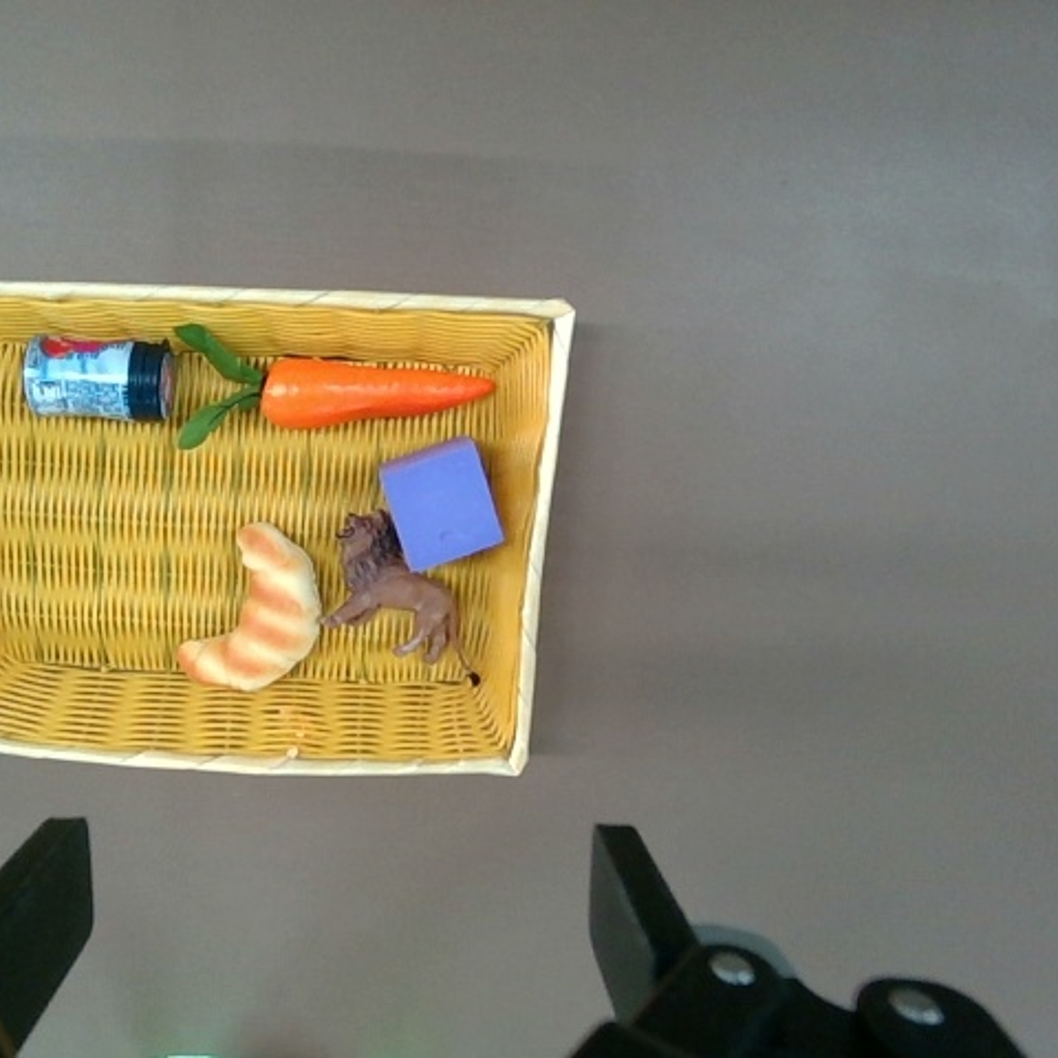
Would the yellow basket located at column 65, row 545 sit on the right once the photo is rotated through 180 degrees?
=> yes
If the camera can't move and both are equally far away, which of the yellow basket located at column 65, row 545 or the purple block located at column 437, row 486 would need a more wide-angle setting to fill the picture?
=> the yellow basket
